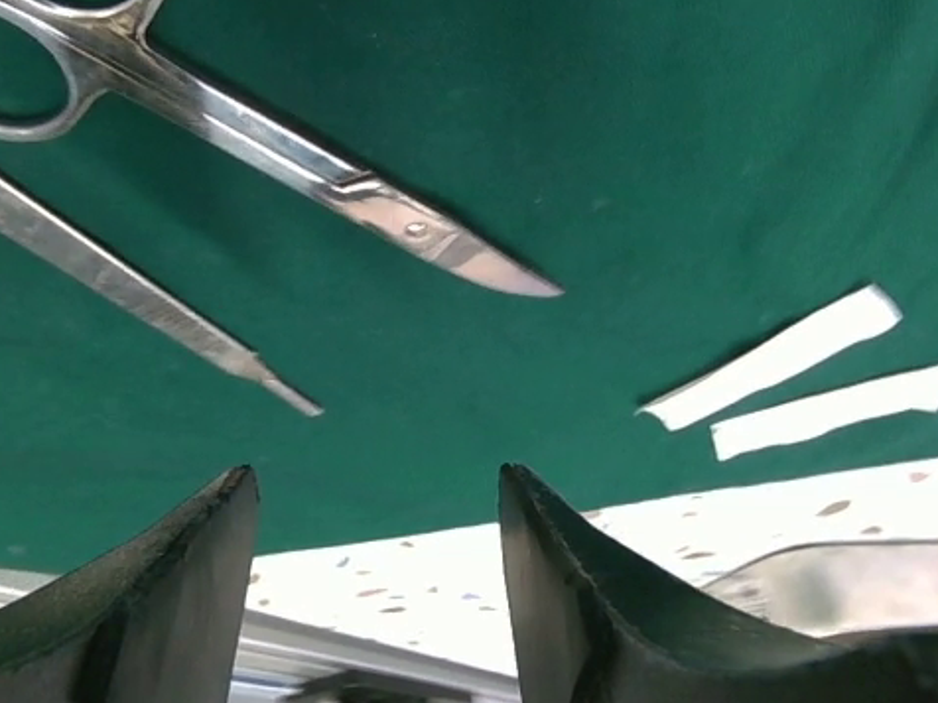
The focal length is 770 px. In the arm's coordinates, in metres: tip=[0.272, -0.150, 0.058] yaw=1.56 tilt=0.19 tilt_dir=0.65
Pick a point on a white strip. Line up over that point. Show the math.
White strip: pixel (862, 316)
Spot straight below the gripper: (359, 296)
Offset right in the picture ≈ 0.131 m
Offset up in the picture ≈ -0.025 m
Picture right, in the arm's axes = (cos(yaw), sin(yaw)) = (cos(1.56), sin(1.56)) = (0.011, 1.000)
Picture up, in the arm's axes = (-sin(yaw), cos(yaw)) = (-1.000, 0.011)
Move = offset right × picture right + offset up × picture up = 0.131 × (0.011, 1.000) + (-0.025) × (-1.000, 0.011) = (0.026, 0.131) m
New position = tip + move = (0.272, -0.150) + (0.026, 0.131) = (0.298, -0.019) m
Distance to move = √(0.026² + 0.131²) = 0.134 m
Lined up before moving (within 0.02 m)? 0.134 ≥ 0.02, so no
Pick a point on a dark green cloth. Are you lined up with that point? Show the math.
Dark green cloth: pixel (734, 95)
Spot straight below the gripper: (359, 296)
Offset right in the picture ≈ 0.068 m
Offset up in the picture ≈ 0.050 m
Picture right, in the arm's axes = (cos(yaw), sin(yaw)) = (cos(1.56), sin(1.56)) = (0.011, 1.000)
Picture up, in the arm's axes = (-sin(yaw), cos(yaw)) = (-1.000, 0.011)
Move = offset right × picture right + offset up × picture up = 0.068 × (0.011, 1.000) + 0.050 × (-1.000, 0.011) = (-0.049, 0.069) m
New position = tip + move = (0.272, -0.150) + (-0.049, 0.069) = (0.223, -0.081) m
Distance to move = √((-0.049)² + 0.069²) = 0.085 m
Lined up (within 0.02 m)? 0.085 ≥ 0.02, so no
